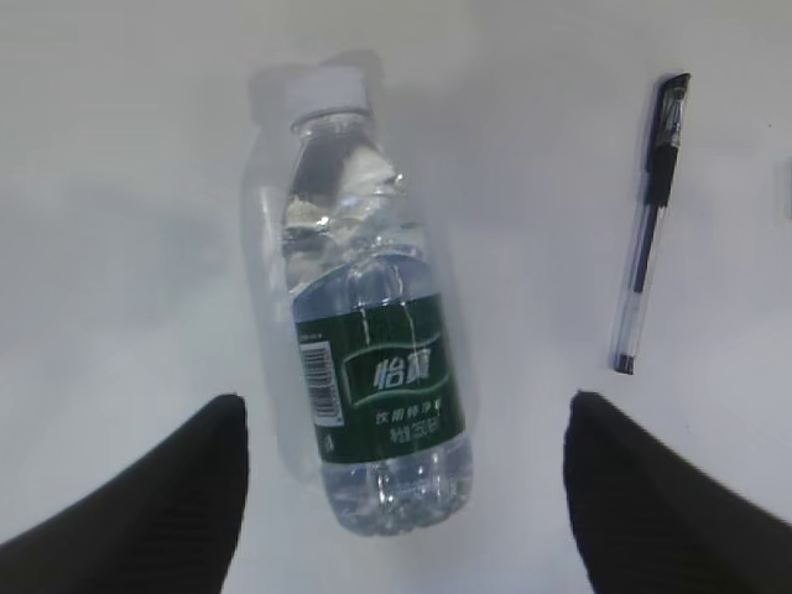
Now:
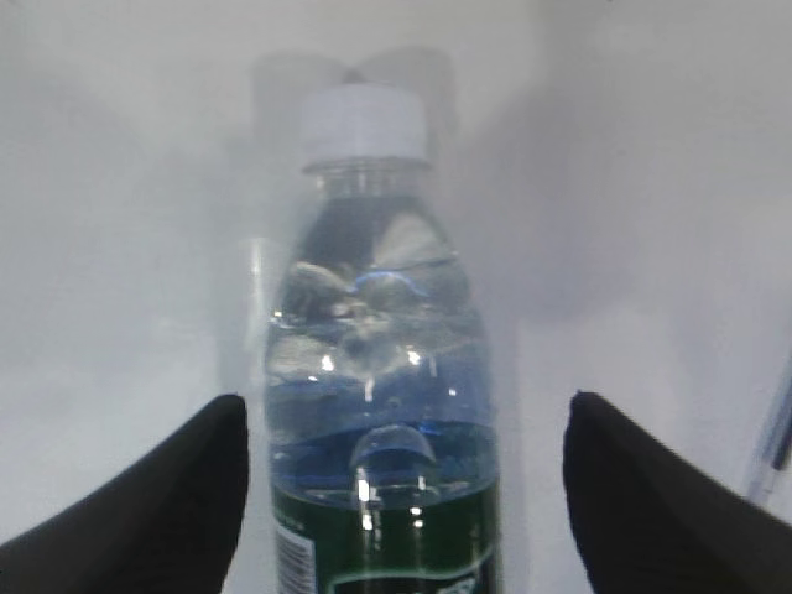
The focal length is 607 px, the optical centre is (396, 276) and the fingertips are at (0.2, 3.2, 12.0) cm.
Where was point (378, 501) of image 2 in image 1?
[363, 304]
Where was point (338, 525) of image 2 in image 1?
[342, 324]
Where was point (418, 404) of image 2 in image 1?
[381, 247]
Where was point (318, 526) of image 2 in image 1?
[329, 330]
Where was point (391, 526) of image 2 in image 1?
[374, 318]
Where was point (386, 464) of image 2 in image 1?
[365, 282]
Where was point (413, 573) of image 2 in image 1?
[392, 344]
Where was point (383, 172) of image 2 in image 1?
[341, 120]
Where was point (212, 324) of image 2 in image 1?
[239, 250]
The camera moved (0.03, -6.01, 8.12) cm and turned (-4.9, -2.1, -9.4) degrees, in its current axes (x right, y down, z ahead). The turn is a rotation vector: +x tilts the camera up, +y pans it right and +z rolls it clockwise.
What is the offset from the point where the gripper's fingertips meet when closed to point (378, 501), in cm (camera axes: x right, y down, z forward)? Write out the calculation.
Same point in image 1: (363, 304)
Lens distortion: small
With the camera's turn undone = (363, 304) rotated by (4.9, 2.1, 9.4) degrees = (385, 248)
Shift in y = 248 - 501 = -253 px
Pixels from centre = 248 - 276 = -28 px
Depth = (focal length * move down - pixels from centre * move ahead) / shift = (607 * (-6.01) - (-28) * 8.12) / (-253) = (-3648.07 - (-227.36)) / (-253) = -3420.71 / (-253) = 13.5 cm
Right of the camera = (x - centre x) * depth / focal length = (378 - 396) * 13.5 / 607 = -0.4 cm
Down from the camera = (y - centre y) * depth / focal length = (501 - 276) * 13.5 / 607 = 5.0 cm
Offset = (right, down, depth) - fingertips = (-0.4, 5.0, 13.5) - (0.2, 3.2, 12.0) = (-0.6, 1.8, 1.5) cm
Between the fingers? no
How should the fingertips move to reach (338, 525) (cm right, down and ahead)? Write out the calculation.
Same point in image 1: (342, 324)
Lens distortion: small
With the camera's turn undone = (342, 324) rotated by (4.9, 2.1, 9.4) degrees = (362, 265)
Shift in y = 265 - 525 = -260 px
Pixels from centre = 265 - 276 = -11 px
Depth = (focal length * move down - pixels from centre * move ahead) / shift = (607 * (-6.01) - (-11) * 8.12) / (-260) = (-3648.07 - (-89.32)) / (-260) = -3558.75 / (-260) = 13.7 cm
Right of the camera = (x - centre x) * depth / focal length = (338 - 396) * 13.7 / 607 = -1.3 cm
Down from the camera = (y - centre y) * depth / focal length = (525 - 276) * 13.7 / 607 = 5.6 cm
Offset = (right, down, depth) - fingertips = (-1.3, 5.6, 13.7) - (0.2, 3.2, 12.0) = (-1.5, 2.4, 1.7) cm
Between the fingers? no
